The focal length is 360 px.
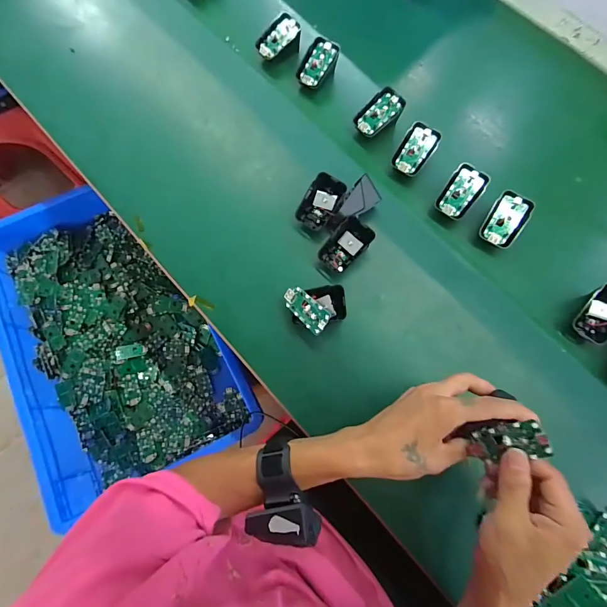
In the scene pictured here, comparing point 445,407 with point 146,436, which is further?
point 146,436

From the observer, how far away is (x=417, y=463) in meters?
0.310

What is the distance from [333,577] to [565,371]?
1.268ft

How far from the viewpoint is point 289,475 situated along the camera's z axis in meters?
0.337

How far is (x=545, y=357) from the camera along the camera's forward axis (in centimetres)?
46.6

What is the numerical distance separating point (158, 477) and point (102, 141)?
47.7 cm

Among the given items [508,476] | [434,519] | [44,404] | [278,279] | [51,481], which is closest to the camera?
[508,476]

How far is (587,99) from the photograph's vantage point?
0.631 meters

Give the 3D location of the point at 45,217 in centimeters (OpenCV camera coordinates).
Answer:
(-58.5, -19.6, 81.7)

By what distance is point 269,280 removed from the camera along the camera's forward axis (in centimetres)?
48.9

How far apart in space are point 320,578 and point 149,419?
0.484 meters

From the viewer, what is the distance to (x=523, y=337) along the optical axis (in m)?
0.466

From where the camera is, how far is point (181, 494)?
0.336 meters

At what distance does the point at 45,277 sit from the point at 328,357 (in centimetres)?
72.2

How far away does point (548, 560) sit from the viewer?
0.926ft

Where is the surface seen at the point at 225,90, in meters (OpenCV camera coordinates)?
(-0.120, -0.330, 0.558)

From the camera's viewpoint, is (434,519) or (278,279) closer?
(434,519)

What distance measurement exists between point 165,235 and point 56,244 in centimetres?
49.1

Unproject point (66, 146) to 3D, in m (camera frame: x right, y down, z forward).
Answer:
(-0.348, -0.231, 0.529)

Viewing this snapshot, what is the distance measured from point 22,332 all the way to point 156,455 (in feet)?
1.220

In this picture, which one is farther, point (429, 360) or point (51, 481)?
point (51, 481)

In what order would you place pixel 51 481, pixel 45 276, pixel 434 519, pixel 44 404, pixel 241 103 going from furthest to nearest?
pixel 45 276
pixel 44 404
pixel 51 481
pixel 241 103
pixel 434 519

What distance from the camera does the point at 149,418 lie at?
76.0 cm
